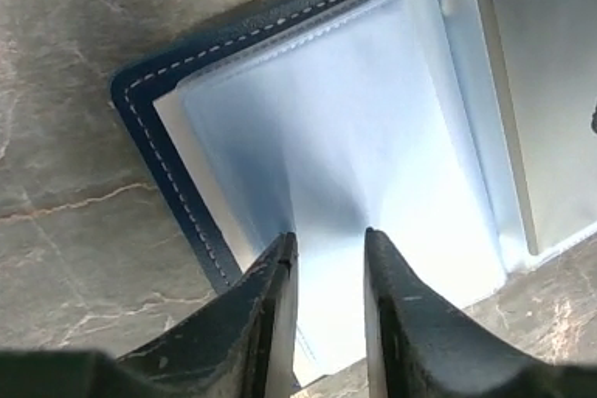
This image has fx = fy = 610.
the card holder @ (x=411, y=99) lateral displacement from the jaws ... 20 mm right
jaw tips to the card holder @ (x=411, y=99) forward along the approach axis ... 27 mm
